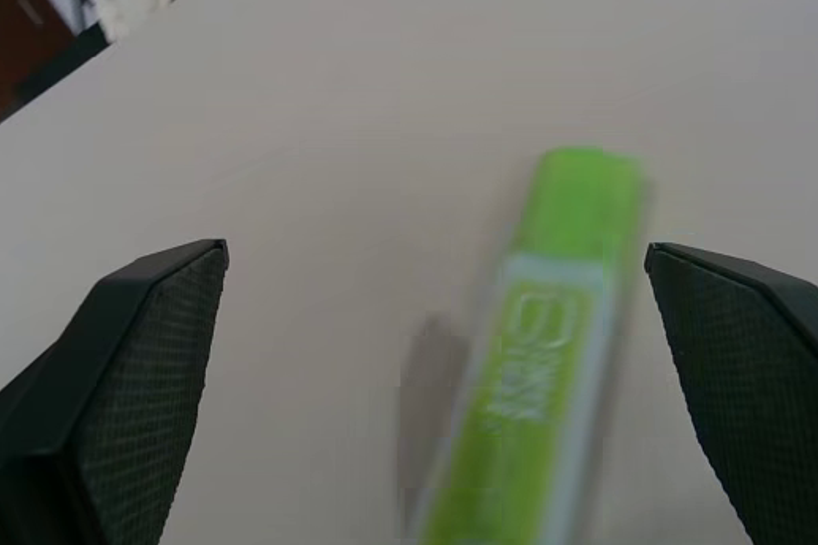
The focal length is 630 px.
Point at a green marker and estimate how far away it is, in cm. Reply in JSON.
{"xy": [535, 377], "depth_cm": 12.7}
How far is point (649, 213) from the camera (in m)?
0.160
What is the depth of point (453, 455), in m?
0.121
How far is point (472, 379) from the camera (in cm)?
13.0
